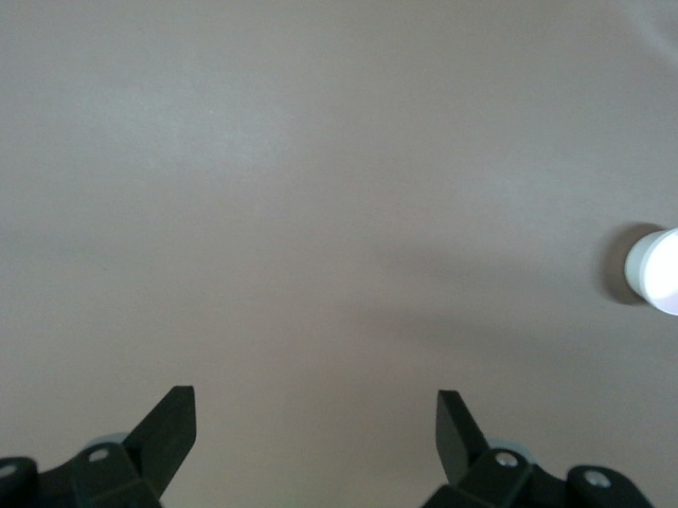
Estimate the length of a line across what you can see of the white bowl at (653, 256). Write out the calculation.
Physical size ≈ 9.6 cm
Edges: (651, 234), (651, 304)
Size in pixels = 304 − 234 = 70 px
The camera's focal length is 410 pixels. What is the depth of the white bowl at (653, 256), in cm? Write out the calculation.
Depth = focal length × physical size / size in pixels = 410 × 9.6 / 70 = 56.2 cm
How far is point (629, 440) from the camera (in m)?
0.612
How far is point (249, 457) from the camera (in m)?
0.597
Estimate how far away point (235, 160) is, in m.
0.535
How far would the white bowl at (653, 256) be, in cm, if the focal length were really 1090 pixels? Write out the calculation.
Depth = focal length × physical size / size in pixels = 1090 × 9.6 / 70 = 149.5 cm
